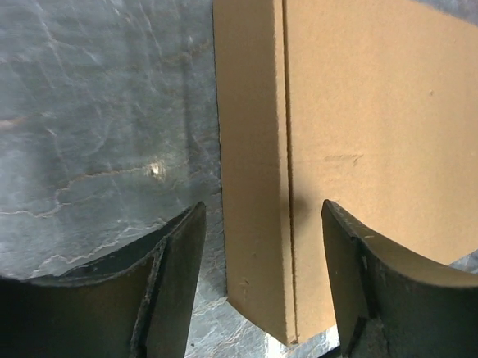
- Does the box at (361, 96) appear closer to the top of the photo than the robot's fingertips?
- yes
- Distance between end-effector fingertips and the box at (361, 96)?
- 8.2 cm
